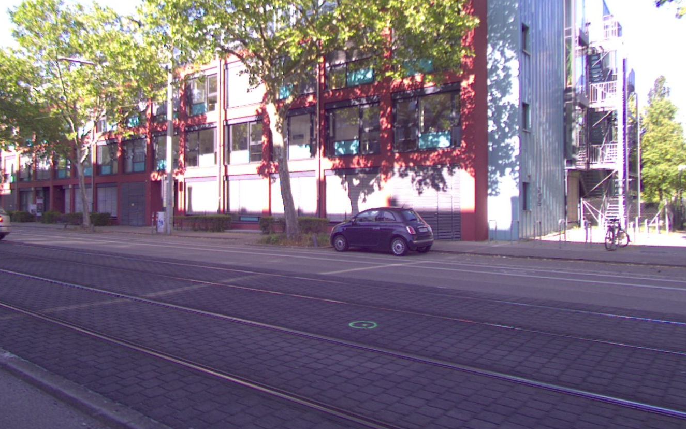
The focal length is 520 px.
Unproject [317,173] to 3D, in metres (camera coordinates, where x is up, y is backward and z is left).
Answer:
(1.95, -25.30, 1.31)

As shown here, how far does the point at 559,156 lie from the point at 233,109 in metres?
17.2

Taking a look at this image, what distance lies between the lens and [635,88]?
32625 millimetres

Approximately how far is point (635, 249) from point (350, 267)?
33.3 ft

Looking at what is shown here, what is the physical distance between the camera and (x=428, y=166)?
2191 cm

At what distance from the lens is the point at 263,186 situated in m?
27.6

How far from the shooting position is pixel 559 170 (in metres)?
26.0

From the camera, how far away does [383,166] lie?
2315 cm

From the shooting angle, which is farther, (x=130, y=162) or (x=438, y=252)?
(x=130, y=162)

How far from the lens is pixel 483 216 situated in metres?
21.5

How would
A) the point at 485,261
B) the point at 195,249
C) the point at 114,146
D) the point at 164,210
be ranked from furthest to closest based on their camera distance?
the point at 114,146 → the point at 164,210 → the point at 195,249 → the point at 485,261

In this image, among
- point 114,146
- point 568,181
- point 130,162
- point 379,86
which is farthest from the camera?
point 130,162

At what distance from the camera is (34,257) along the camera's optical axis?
1348cm

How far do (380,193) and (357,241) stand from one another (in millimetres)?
6498

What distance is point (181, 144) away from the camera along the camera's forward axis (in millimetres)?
31814

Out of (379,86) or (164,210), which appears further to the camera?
(164,210)

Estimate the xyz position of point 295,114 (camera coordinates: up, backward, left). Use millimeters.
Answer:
(5001, -26201, 2461)

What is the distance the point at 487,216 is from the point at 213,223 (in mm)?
14026

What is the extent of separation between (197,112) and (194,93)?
4.70ft

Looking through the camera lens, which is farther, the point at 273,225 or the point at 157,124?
the point at 157,124

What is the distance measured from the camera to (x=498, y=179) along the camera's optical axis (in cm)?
2169

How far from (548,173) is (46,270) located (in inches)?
832

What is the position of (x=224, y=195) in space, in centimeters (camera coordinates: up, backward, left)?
(109, -2971, 692)
